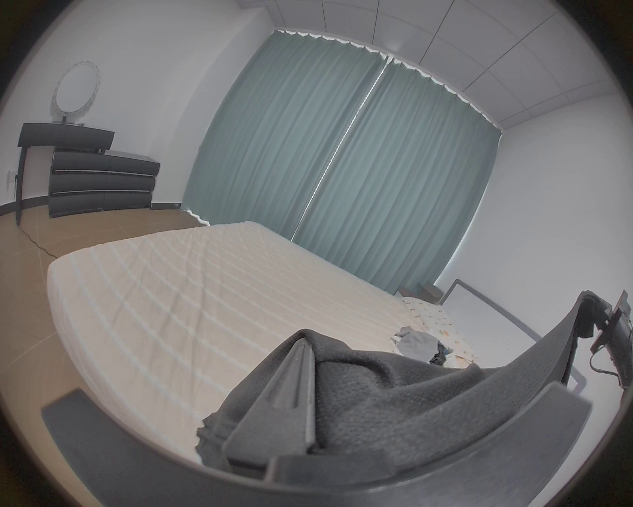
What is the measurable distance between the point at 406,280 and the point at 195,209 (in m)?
2.784

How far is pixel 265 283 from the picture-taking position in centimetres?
71.9

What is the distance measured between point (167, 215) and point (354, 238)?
2.272 m

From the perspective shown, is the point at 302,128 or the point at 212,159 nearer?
the point at 302,128

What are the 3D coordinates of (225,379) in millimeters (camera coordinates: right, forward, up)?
(-196, 290, -271)

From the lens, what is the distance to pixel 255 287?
0.657 m

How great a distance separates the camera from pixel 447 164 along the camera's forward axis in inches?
56.80

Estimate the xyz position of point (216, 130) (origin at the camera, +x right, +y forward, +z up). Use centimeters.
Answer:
(-124.6, 166.6, 152.8)

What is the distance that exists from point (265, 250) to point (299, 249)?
411mm

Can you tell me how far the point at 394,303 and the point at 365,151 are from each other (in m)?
1.482

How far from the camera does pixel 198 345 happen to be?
1.069 ft

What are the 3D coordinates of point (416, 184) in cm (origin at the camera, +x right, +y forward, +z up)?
(104.3, 155.0, 72.0)

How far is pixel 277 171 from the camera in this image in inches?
67.55

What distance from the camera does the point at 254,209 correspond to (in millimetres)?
1851

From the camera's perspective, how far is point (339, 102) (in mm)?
1447

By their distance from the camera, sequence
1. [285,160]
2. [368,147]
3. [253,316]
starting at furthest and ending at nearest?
[285,160], [368,147], [253,316]

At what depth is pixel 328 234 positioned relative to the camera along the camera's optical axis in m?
1.801

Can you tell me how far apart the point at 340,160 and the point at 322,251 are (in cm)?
97.7

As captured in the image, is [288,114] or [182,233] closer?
[182,233]

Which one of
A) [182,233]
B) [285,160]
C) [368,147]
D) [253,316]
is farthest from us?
[285,160]

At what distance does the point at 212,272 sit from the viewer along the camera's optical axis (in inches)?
23.15

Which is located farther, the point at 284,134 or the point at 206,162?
the point at 206,162

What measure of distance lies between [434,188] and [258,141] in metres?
1.992
